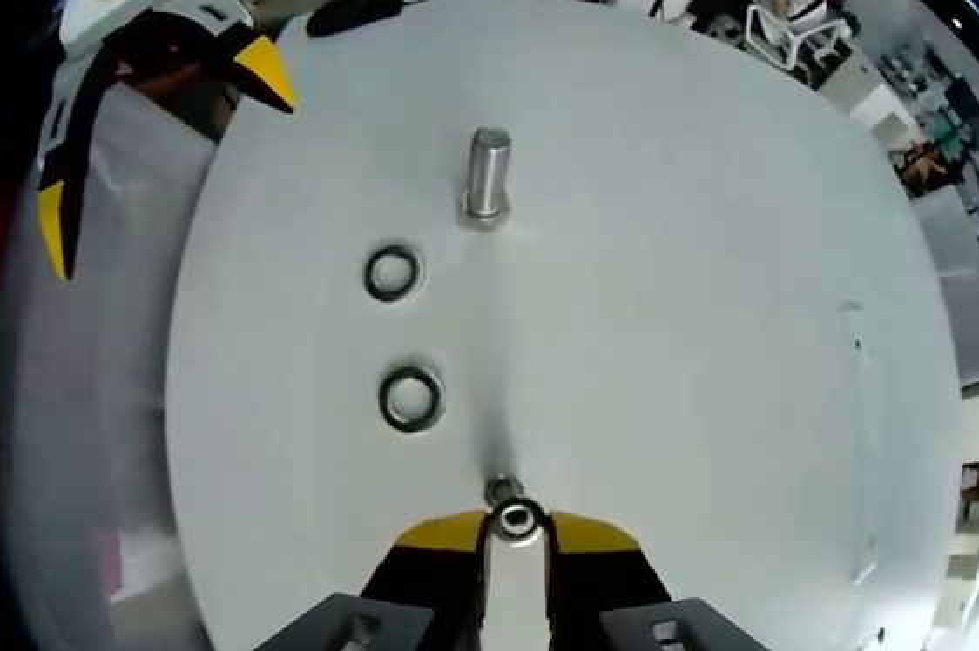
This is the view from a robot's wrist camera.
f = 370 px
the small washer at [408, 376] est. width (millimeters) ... 34
